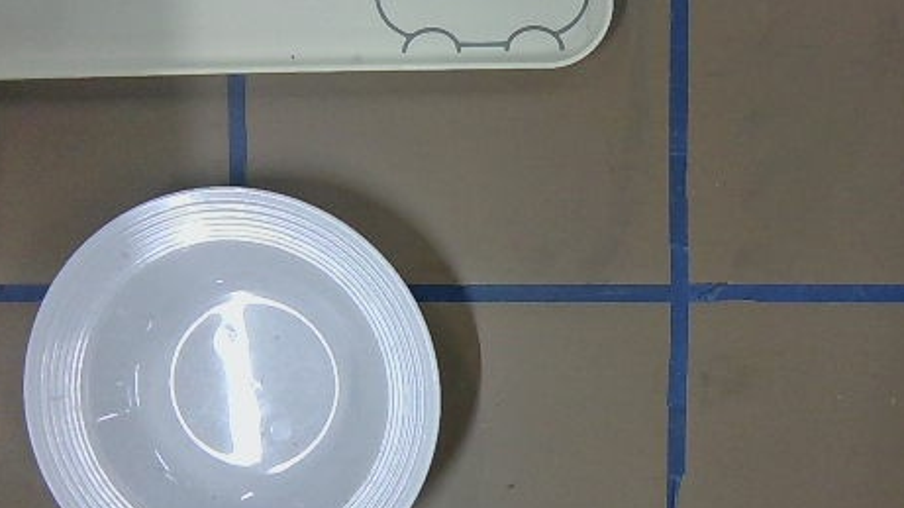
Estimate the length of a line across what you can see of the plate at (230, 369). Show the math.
Real span ≈ 22.2 cm
Edges: (59, 504), (400, 280)
Apparent span = √((400 − 59)² + (504 − 280)²) = 408 px
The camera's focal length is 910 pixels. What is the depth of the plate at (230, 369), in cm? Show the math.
Depth = focal length × real span ÷ apparent span = 910 × 22.2 ÷ 408 = 49.5 cm
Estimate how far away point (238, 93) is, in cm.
50.3
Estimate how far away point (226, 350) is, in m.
0.506
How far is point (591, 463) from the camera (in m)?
0.510
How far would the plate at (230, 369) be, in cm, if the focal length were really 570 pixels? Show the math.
Depth = focal length × real span ÷ apparent span = 570 × 22.2 ÷ 408 = 31.0 cm
